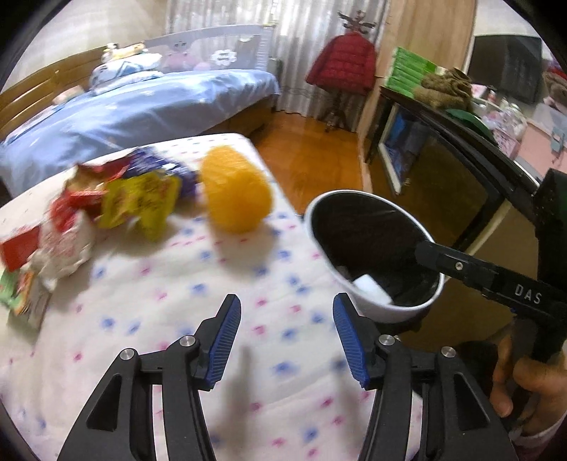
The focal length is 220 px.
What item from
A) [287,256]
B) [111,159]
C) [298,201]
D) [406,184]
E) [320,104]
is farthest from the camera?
[320,104]

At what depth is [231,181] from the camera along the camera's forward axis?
0.151 metres

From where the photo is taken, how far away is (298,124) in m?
1.973

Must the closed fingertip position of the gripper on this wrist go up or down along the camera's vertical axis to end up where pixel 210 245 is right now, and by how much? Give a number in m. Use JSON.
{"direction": "up", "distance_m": 0.033}

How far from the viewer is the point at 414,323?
21.6 centimetres

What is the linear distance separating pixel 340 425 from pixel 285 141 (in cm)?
173.2

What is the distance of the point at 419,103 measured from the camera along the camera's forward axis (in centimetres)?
54.3

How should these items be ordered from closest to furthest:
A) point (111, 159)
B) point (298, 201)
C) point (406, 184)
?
1. point (111, 159)
2. point (406, 184)
3. point (298, 201)

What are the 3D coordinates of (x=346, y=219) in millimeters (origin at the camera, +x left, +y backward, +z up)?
(-93, -339, 38)

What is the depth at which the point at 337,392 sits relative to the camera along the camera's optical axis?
0.391ft

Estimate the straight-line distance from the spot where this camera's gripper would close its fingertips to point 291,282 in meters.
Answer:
0.043

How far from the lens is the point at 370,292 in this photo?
1.024 ft

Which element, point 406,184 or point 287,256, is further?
point 406,184

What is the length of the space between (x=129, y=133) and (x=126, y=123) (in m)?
0.034

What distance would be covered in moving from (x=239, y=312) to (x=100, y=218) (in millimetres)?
158

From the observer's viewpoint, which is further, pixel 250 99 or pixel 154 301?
pixel 250 99

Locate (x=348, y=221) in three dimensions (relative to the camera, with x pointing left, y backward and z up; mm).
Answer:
(-98, -342, 35)

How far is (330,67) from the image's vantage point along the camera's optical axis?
1551mm

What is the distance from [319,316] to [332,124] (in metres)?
2.432

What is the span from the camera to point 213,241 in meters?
0.187

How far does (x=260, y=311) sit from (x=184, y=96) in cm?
82.7

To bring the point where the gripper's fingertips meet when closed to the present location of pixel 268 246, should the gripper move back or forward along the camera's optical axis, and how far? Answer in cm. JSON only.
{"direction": "forward", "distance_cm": 6.3}

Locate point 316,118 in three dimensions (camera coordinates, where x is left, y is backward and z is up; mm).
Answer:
(-345, -2232, 1446)

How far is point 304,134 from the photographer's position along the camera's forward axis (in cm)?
176.5

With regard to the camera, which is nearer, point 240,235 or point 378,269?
point 240,235

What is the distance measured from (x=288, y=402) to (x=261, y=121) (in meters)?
1.770

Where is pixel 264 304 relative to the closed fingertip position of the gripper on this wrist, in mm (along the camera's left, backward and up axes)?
(16, -26, -10)
